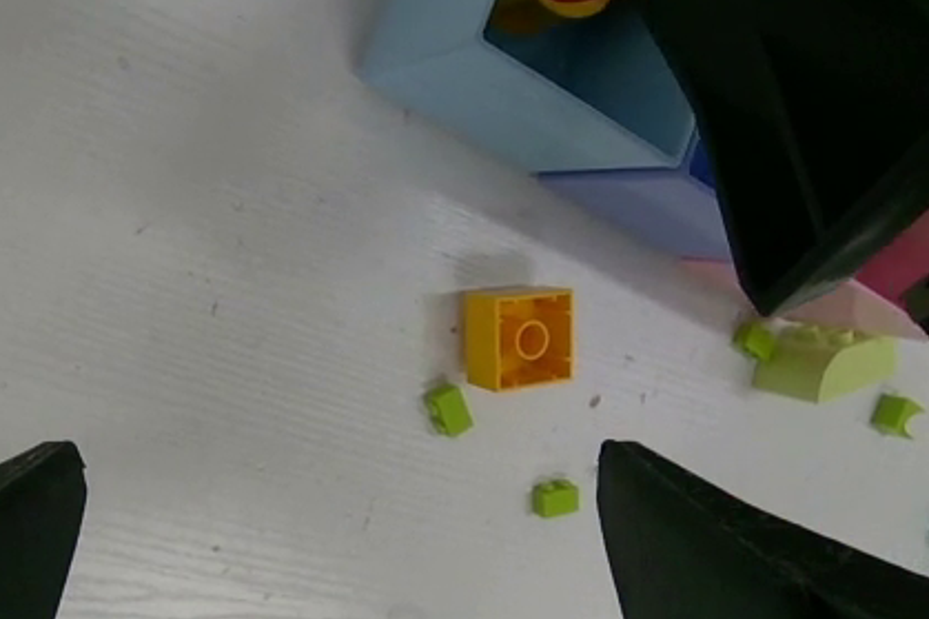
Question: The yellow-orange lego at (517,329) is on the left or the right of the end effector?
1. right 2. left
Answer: 1. right

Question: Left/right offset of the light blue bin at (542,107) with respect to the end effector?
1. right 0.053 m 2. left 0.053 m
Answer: 1. right 0.053 m

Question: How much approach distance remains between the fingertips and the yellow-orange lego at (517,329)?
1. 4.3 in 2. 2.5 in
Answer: 1. 4.3 in

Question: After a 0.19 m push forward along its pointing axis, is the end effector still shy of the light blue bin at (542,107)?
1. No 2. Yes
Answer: 1. No

